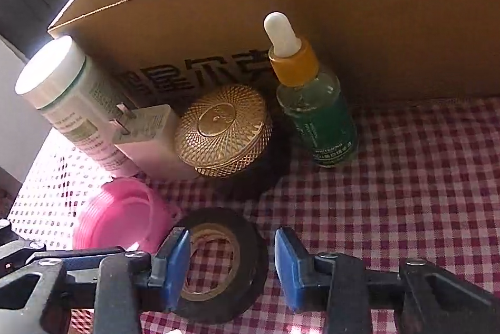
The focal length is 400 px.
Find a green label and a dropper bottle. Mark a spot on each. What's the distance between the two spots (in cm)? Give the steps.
Green label: at (328, 131), depth: about 18.7 cm
Dropper bottle: at (310, 98), depth: about 17.5 cm
Gap in the image plane: about 1.8 cm
Depth gap = 18.7 - 17.5 = 1.2 cm
Straight-line distance = sqrt(gap in the image plane^2 + depth gap^2) = sqrt(1.8^2 + 1.2^2) = 2.2 cm
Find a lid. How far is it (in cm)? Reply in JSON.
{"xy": [56, 67], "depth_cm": 20.9}
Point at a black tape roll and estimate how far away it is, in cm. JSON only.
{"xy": [240, 289], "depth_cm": 18.1}
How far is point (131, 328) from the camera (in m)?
0.060
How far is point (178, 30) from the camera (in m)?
0.212
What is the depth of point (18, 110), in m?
0.941
